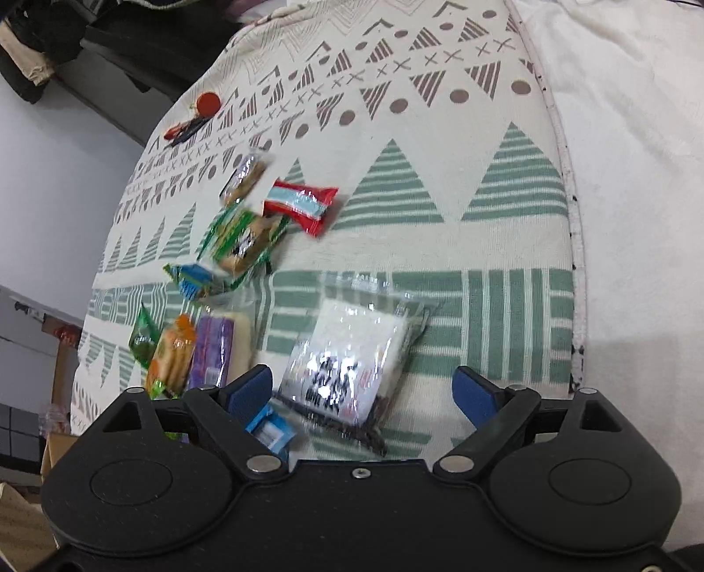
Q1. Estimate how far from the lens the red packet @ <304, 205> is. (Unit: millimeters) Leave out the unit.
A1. 208

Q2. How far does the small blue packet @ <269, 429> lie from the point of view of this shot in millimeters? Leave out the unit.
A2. 164

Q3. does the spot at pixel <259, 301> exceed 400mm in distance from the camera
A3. no

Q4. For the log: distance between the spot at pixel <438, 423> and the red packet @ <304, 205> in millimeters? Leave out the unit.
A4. 154

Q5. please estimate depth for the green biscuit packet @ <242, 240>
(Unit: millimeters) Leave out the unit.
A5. 217

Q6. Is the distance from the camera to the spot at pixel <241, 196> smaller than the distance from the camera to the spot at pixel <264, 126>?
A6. yes

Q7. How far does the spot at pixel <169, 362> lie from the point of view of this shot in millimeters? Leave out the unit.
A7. 226

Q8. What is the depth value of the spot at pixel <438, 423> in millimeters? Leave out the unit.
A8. 145

